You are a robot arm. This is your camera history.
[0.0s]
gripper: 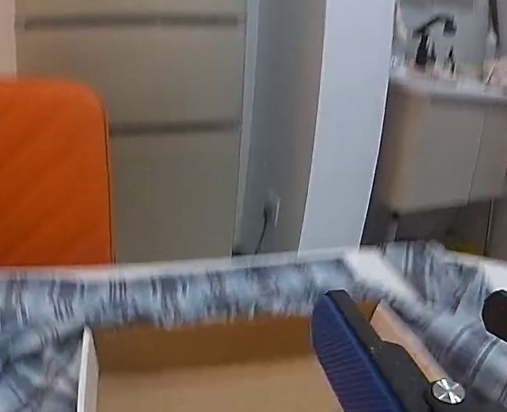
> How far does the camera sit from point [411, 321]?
38.9 centimeters.
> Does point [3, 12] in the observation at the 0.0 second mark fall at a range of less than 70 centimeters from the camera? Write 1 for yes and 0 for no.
0
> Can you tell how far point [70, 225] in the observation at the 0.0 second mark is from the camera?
50.7 centimeters.
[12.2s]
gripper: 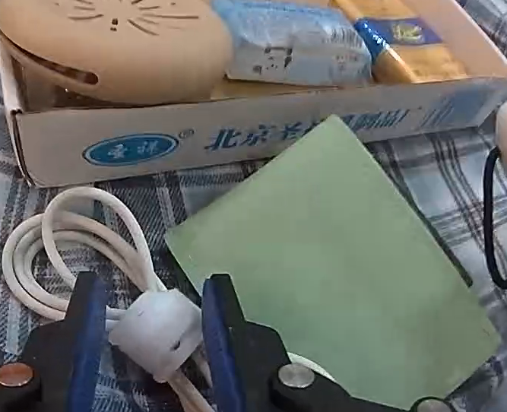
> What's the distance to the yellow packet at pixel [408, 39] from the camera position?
23.6 centimeters.
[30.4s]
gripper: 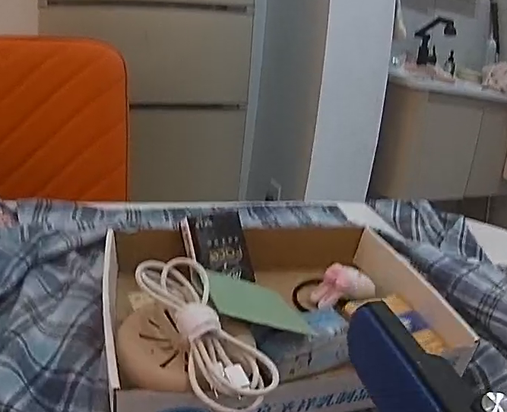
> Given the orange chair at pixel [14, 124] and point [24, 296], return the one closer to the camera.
Point [24, 296].
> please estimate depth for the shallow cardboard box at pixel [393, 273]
39.4 centimeters.
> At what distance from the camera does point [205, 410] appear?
23.3 centimeters.
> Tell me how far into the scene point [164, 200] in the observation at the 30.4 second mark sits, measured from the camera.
118.7 centimeters.
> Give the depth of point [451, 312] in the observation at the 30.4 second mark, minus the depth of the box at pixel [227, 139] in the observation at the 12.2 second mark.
15.8 centimeters.
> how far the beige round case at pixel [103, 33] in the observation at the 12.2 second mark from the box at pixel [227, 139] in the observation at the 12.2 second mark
5.8 centimeters.
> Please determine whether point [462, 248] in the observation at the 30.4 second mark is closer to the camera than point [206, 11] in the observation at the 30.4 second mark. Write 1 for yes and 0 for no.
1
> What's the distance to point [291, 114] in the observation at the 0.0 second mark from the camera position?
141.2 centimeters.
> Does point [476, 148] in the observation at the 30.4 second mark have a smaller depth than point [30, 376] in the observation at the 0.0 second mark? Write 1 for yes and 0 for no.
0
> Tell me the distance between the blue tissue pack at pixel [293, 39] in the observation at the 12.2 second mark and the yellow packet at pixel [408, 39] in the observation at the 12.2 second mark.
8.1 centimeters.
